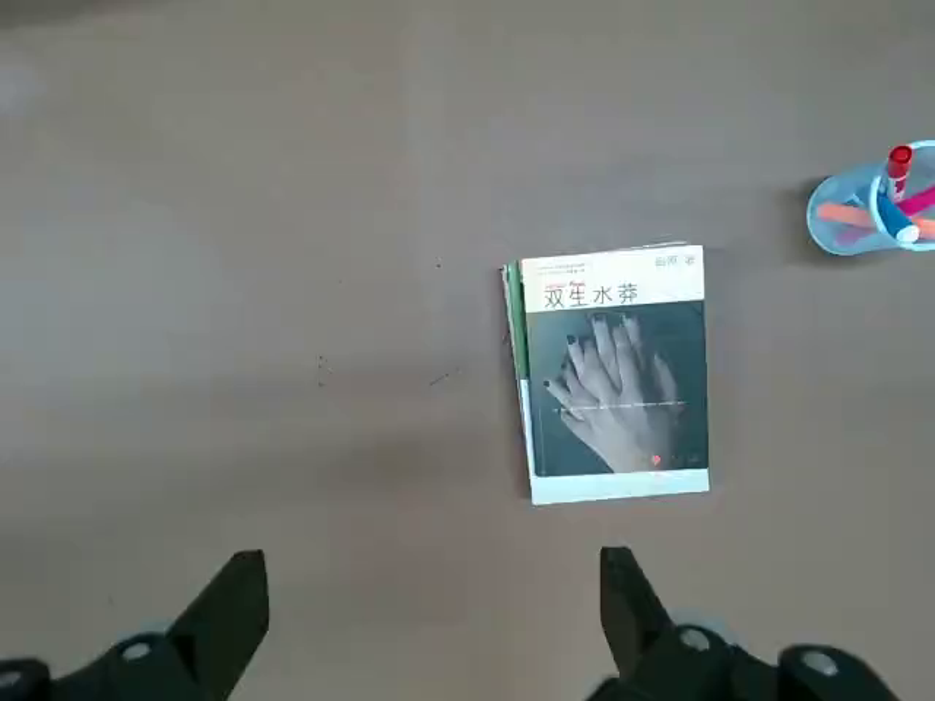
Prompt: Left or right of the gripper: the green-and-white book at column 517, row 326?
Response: right

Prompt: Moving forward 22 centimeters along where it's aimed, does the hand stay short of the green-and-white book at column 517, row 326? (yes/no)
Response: Yes

